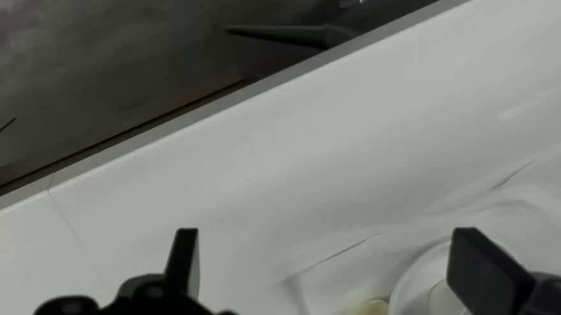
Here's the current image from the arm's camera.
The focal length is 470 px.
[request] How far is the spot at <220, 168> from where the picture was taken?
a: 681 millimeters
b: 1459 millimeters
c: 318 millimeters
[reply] c: 318 millimeters
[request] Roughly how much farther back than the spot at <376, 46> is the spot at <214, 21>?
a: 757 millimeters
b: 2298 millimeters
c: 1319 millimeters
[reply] a: 757 millimeters
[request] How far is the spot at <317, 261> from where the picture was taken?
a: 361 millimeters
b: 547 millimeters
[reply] a: 361 millimeters
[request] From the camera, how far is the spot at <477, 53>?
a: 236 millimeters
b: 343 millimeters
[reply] b: 343 millimeters
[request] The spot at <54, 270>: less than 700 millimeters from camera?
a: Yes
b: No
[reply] a: Yes
